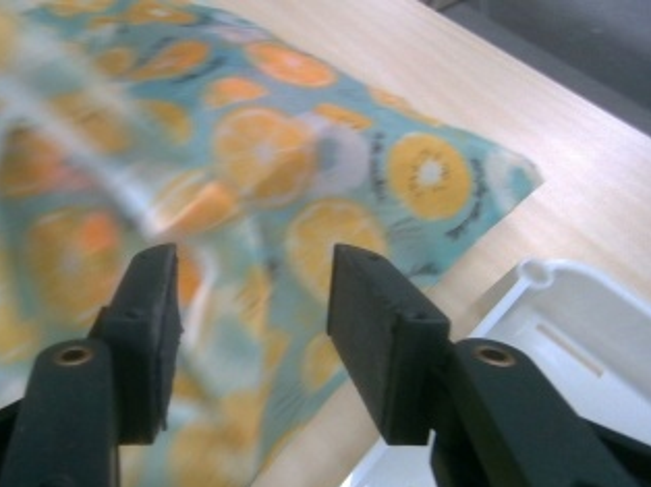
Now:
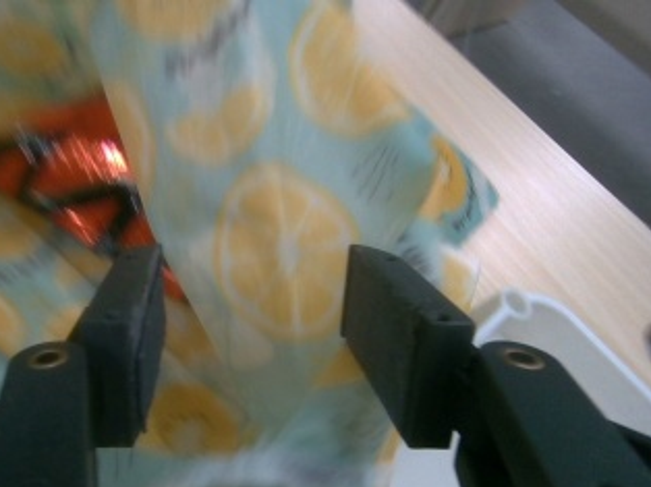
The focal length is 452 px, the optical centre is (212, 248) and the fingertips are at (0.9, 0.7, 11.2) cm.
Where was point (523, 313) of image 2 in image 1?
[544, 282]
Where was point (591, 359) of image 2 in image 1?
[633, 320]
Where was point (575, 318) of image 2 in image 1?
[606, 278]
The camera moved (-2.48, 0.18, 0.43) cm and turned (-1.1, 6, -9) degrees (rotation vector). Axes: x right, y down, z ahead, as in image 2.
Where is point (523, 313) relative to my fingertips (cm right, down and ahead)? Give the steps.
Same point in image 1: (544, 282)
Lens distortion: small
With the camera's turn undone = (544, 282) rotated by (1.1, -6, 9) degrees = (468, 316)
Shift in x = 468 - 523 = -55 px
Pixels from centre = 468 - 212 = 256 px
Depth = (focal length · move right - pixels from centre · move ahead) / shift = (452 · (-2.48) - 256 · 0.43) / (-55) = (-1120.96 - 110.08) / (-55) = -1231.04 / (-55) = 22.4 cm
Right of the camera ≈ 15.6 cm
Down from the camera ≈ 3.3 cm
Offset = (right, down, depth) - fingertips = (15.6, 3.3, 22.4) - (0.9, 0.7, 11.2) = (14.7, 2.6, 11.2) cm
If I closed now, would that point be between the fingertips? no
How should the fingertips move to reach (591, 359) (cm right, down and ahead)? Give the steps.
Same point in image 1: (633, 320)
Lens distortion: small
With the camera's turn undone = (633, 320) rotated by (1.1, -6, 9) degrees = (537, 361)
Shift in x = 537 - 591 = -54 px
Pixels from centre = 537 - 212 = 325 px
Depth = (focal length · move right - pixels from centre · move ahead) / shift = (452 · (-2.48) - 325 · 0.43) / (-54) = (-1120.96 - 139.75) / (-54) = -1260.71 / (-54) = 23.3 cm
Right of the camera ≈ 19.8 cm
Down from the camera ≈ 5.8 cm
Offset = (right, down, depth) - fingertips = (19.8, 5.8, 23.3) - (0.9, 0.7, 11.2) = (18.9, 5.1, 12.1) cm
If I closed now, would that point be between the fingertips? no
